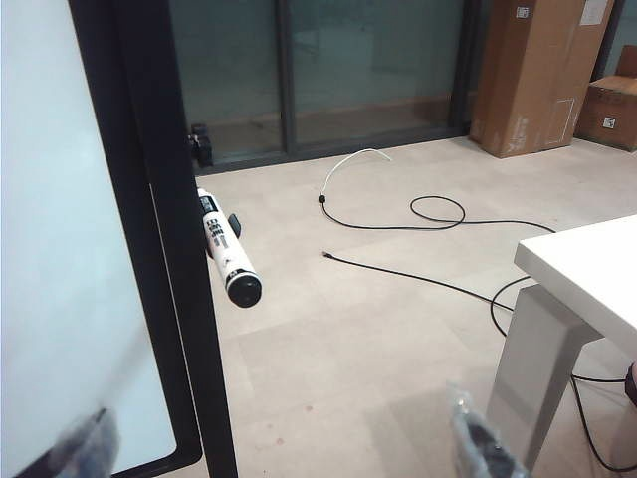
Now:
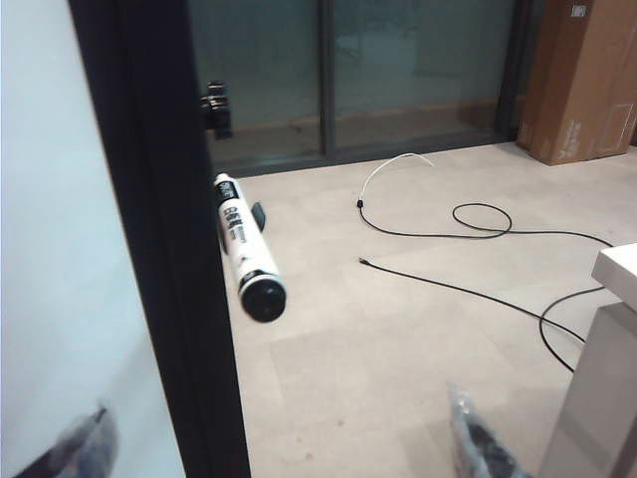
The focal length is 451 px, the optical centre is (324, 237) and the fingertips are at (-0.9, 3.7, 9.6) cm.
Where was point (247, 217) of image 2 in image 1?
[225, 226]
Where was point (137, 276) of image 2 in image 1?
[137, 277]
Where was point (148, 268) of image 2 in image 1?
[146, 270]
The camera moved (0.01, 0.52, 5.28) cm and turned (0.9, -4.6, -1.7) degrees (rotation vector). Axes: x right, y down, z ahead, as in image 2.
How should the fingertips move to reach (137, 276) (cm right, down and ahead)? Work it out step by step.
In image 1: (137, 277)
Lens distortion: small
With the camera's turn undone = (137, 277) rotated by (-0.9, 4.6, 1.7) degrees = (177, 278)
Disparity in x = 177 − 137 = 40 px
Pixels from centre = 177 − 324 = -147 px
Depth = (focal length × move right − pixels from centre × move ahead) ÷ disparity = (451 × 0.01 − (-147) × 5.28) ÷ 40 = (4.51 − (-776.16)) ÷ 40 = 780.67 ÷ 40 = 19.5 cm
Right of the camera = (x − centre x) × depth ÷ focal length = (137 − 324) × 19.5 ÷ 451 = -8.1 cm
Down from the camera = (y − centre y) × depth ÷ focal length = (276 − 237) × 19.5 ÷ 451 = 1.7 cm
Offset = (right, down, depth) − fingertips = (-8.1, 1.7, 19.5) − (-0.9, 3.7, 9.6) = (-7.2, -2.0, 9.9) cm
Is that point where the fingertips would close? no
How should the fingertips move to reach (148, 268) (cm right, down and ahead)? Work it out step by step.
In image 1: (146, 270)
Lens distortion: small
With the camera's turn undone = (146, 270) rotated by (-0.9, 4.6, 1.7) degrees = (185, 271)
Disparity in x = 185 − 148 = 37 px
Pixels from centre = 185 − 324 = -139 px
Depth = (focal length × move right − pixels from centre × move ahead) ÷ disparity = (451 × 0.01 − (-139) × 5.28) ÷ 37 = (4.51 − (-733.92)) ÷ 37 = 738.43 ÷ 37 = 20.0 cm
Right of the camera = (x − centre x) × depth ÷ focal length = (148 − 324) × 20.0 ÷ 451 = -7.8 cm
Down from the camera = (y − centre y) × depth ÷ focal length = (268 − 237) × 20.0 ÷ 451 = 1.4 cm
Offset = (right, down, depth) − fingertips = (-7.8, 1.4, 20.0) − (-0.9, 3.7, 9.6) = (-6.9, -2.3, 10.4) cm
Is that point where the fingertips would close? no
